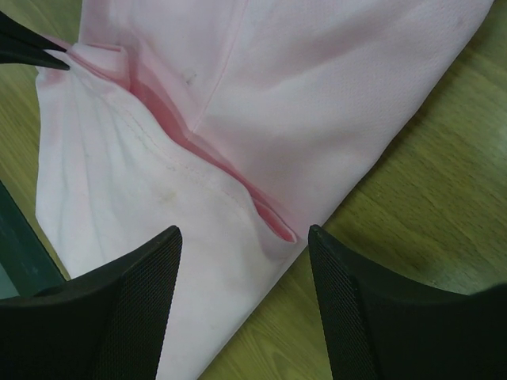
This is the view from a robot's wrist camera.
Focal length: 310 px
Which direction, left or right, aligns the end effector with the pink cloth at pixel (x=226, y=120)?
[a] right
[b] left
b
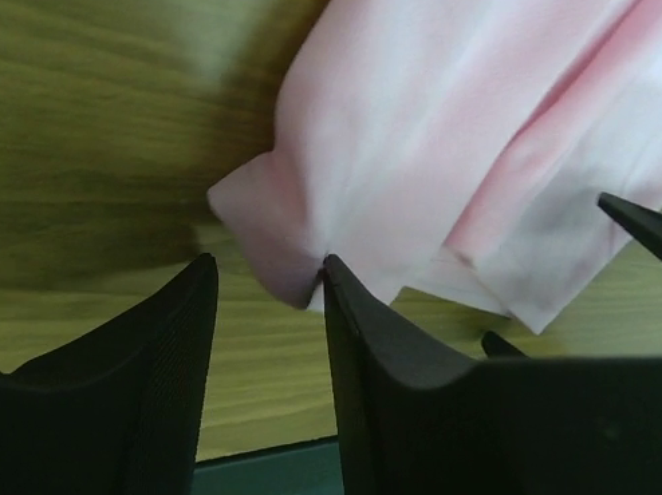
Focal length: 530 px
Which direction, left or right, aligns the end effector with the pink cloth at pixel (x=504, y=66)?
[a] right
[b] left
a
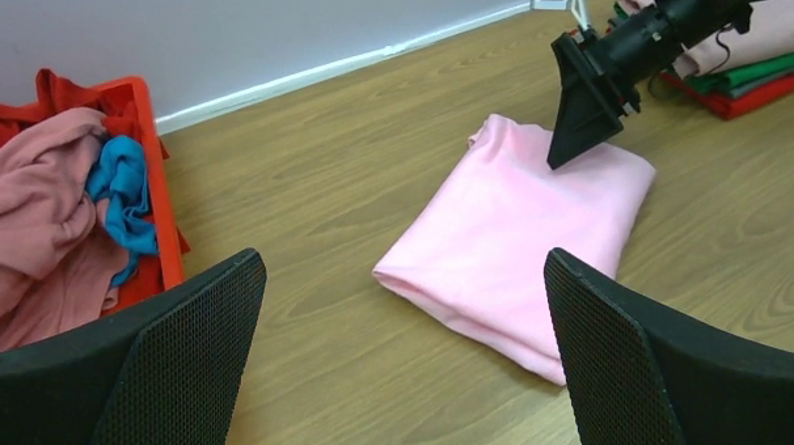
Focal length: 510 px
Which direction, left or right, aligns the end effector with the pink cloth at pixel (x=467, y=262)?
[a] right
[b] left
a
